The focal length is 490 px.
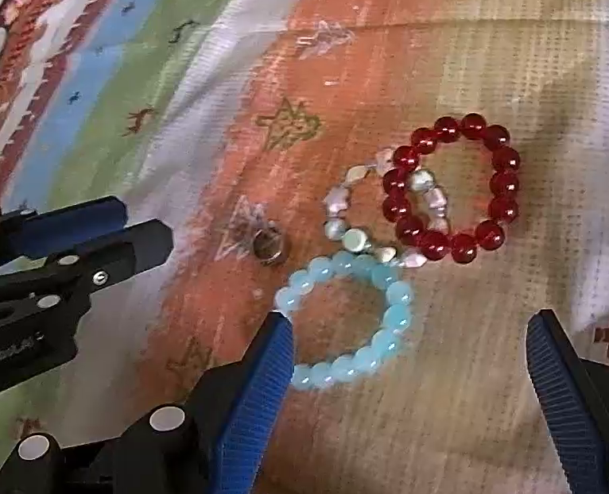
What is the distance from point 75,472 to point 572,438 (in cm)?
9.2

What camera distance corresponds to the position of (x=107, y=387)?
0.888ft

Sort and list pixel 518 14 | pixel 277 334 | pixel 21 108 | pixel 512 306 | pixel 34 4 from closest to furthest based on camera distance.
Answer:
pixel 277 334
pixel 512 306
pixel 518 14
pixel 21 108
pixel 34 4

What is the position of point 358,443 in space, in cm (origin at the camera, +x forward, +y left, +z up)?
(19.6, -2.0, -8.4)

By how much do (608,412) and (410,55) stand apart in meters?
0.23

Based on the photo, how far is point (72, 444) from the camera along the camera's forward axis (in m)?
0.27

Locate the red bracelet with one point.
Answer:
(451, 186)

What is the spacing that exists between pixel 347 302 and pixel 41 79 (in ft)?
1.60

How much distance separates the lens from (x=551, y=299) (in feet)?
0.59

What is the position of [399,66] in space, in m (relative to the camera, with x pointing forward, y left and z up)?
(0.260, -0.051, 0.102)

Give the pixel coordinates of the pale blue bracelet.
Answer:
(348, 313)

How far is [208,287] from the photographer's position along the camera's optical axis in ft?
0.86

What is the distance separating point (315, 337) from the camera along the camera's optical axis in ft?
0.74

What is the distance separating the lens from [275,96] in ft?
0.97

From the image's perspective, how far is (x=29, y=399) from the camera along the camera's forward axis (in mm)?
306

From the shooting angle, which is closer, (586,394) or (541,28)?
(586,394)

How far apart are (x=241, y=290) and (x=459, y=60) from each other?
0.554 feet

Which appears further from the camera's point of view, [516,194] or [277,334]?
[516,194]

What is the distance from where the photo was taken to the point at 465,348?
191 mm
